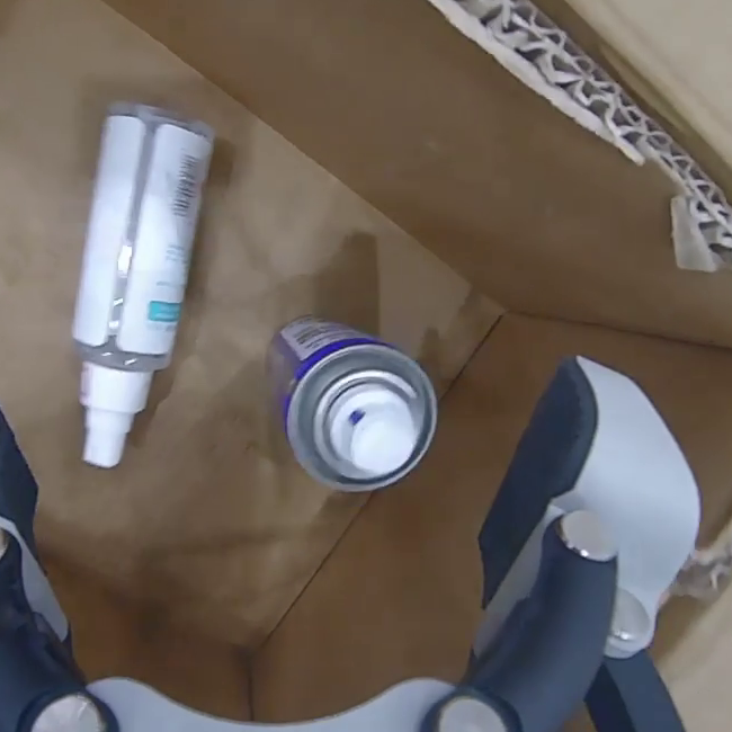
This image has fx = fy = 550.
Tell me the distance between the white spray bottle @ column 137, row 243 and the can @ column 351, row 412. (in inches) approximately 4.1 in
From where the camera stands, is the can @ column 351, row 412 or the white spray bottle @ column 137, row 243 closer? the can
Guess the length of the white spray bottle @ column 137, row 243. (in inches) approximately 5.7 in
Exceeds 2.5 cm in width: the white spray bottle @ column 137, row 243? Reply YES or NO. YES
